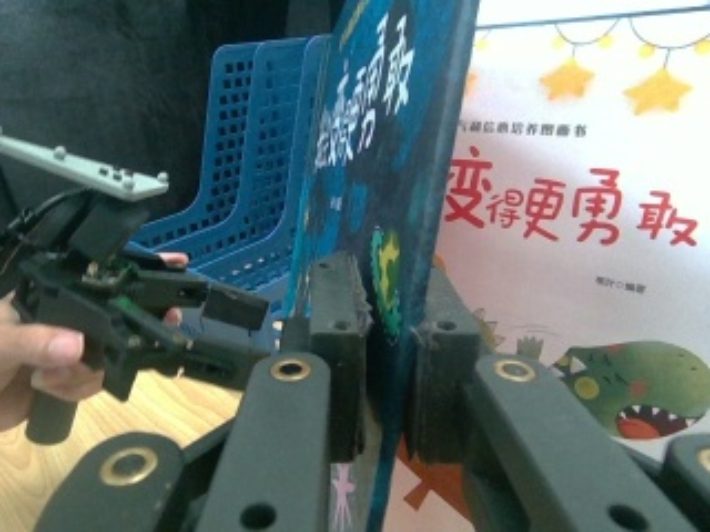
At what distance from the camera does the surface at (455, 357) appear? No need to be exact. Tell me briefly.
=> Its depth is about 8 centimeters.
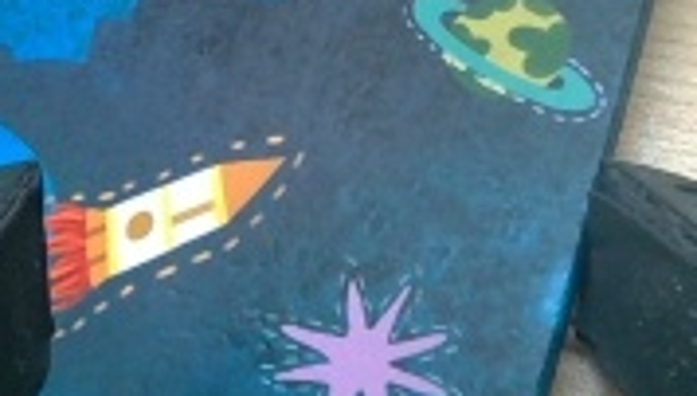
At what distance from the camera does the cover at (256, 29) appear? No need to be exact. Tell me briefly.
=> Its depth is about 13 centimeters.
